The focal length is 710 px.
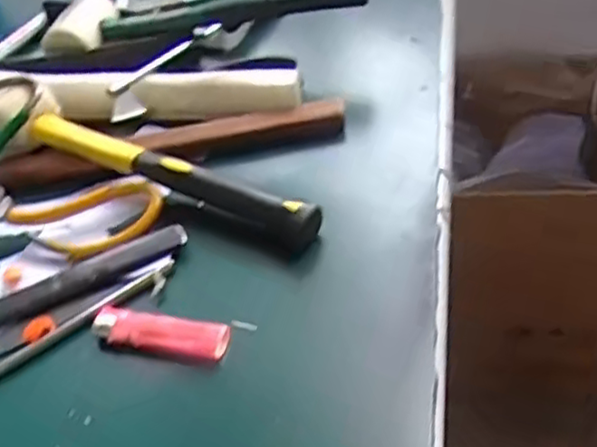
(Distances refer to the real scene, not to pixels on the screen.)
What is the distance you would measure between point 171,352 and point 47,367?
0.071m

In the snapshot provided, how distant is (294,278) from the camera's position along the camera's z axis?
1.418 ft

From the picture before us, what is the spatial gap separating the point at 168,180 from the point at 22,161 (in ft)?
0.417

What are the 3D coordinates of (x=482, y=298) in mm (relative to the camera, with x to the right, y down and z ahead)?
(283, 115, 1082)

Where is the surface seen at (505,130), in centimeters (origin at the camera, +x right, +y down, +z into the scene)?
(37.8, -16.9, 128.0)

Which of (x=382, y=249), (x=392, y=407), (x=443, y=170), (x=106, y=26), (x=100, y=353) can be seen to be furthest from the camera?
(x=106, y=26)

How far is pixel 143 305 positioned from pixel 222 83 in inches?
7.95

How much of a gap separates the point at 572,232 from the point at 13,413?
818mm

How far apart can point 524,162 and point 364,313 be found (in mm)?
576

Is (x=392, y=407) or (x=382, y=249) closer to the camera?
(x=392, y=407)

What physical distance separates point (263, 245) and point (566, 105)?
3.045 ft

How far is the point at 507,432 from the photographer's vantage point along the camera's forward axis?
1.158 metres

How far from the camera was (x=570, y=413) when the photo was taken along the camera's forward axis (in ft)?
3.778

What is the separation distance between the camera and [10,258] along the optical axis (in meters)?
0.458

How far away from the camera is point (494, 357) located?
1128 mm

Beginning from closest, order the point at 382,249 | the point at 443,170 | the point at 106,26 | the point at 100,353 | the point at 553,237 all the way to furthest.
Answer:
the point at 100,353
the point at 382,249
the point at 443,170
the point at 106,26
the point at 553,237

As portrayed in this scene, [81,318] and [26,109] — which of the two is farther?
[26,109]

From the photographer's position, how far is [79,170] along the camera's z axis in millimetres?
513

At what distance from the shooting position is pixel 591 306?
106.6cm

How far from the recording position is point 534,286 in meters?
1.056

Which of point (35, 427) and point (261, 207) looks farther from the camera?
point (261, 207)

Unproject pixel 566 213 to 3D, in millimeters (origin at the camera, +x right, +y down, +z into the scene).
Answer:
(367, -13, 962)

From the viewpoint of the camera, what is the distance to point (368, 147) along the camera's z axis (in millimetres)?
567
